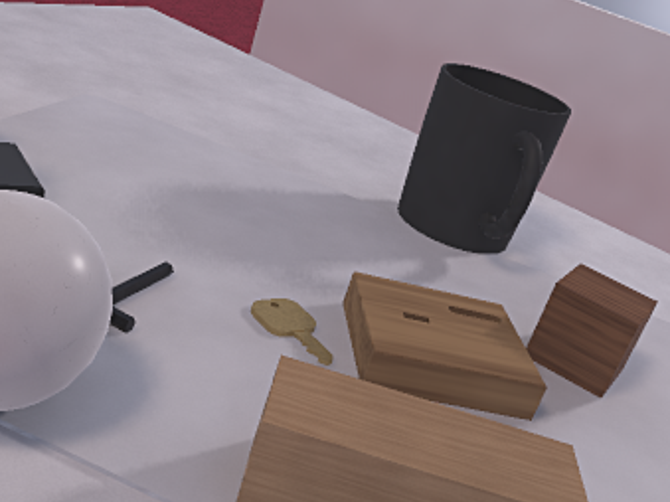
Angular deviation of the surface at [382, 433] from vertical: 90 deg
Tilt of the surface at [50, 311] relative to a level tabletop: 63 deg
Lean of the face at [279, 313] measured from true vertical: 89 deg
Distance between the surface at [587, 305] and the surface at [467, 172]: 124 millimetres
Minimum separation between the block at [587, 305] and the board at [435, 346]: 13 millimetres
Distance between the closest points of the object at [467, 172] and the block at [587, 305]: 48 millimetres
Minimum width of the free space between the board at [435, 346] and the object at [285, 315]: 11 millimetres
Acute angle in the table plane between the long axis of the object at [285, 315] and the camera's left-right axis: 52 deg
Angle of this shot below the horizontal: 24 deg
